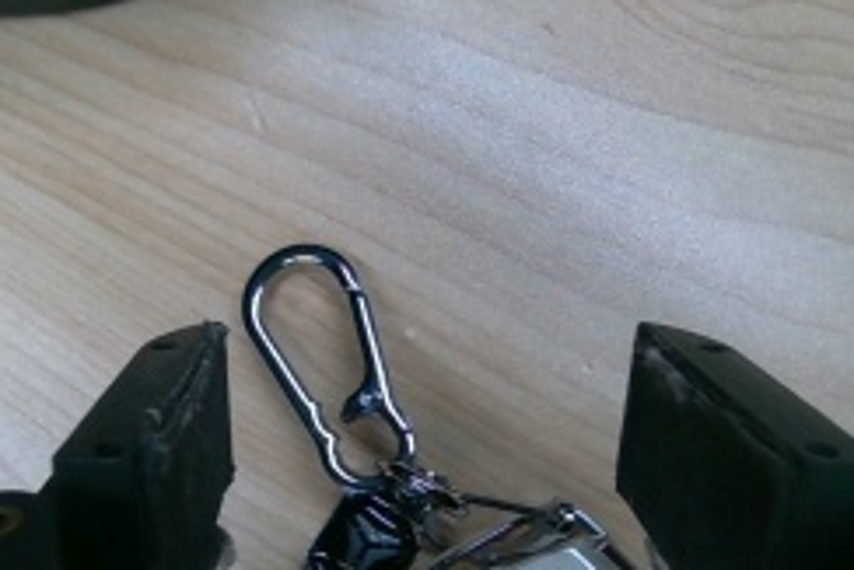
Compute the depth of the silver carabiner clip at (369, 403) in camera coordinates.
Options: 14 centimeters | 28 centimeters

14 centimeters

how long is the thing, the silver carabiner clip at (369, 403)
Options: 3 centimeters | 5 centimeters

5 centimeters

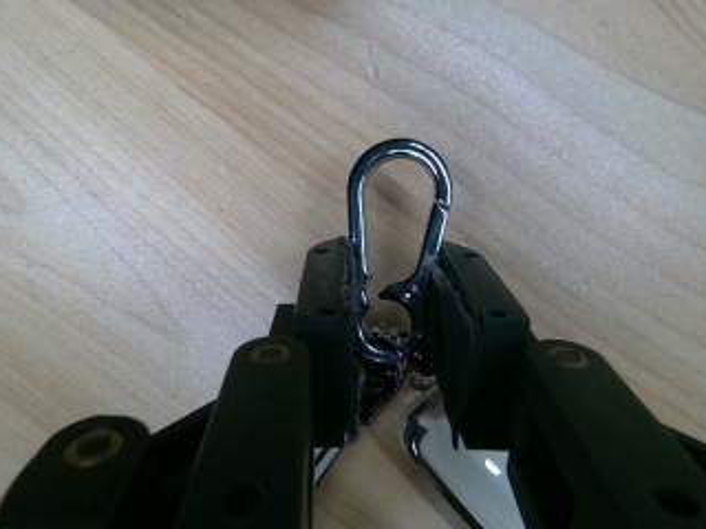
Compute the depth of the silver carabiner clip in camera coordinates.
Options: 14 centimeters | 10 centimeters | 6 centimeters

10 centimeters

